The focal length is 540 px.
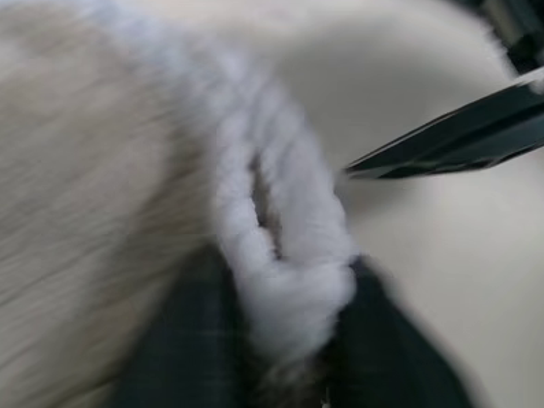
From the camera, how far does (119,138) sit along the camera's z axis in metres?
0.111

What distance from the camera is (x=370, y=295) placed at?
2.78 inches

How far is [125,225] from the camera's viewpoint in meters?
0.103

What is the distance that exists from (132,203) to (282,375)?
5.0 cm

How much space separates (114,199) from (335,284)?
0.177 feet

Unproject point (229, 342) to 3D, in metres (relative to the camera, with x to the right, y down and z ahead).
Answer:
(-0.005, 0.017, 0.065)

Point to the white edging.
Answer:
(285, 281)

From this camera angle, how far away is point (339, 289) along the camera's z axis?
7.0 cm

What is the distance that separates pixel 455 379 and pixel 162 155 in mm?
68

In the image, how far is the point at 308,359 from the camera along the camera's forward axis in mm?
70

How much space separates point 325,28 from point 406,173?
0.121m

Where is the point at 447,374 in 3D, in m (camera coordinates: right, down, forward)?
(0.022, 0.021, 0.070)

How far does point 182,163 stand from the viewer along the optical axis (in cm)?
10.7

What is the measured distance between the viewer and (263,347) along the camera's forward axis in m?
0.071

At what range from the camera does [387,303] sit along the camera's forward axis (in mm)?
71
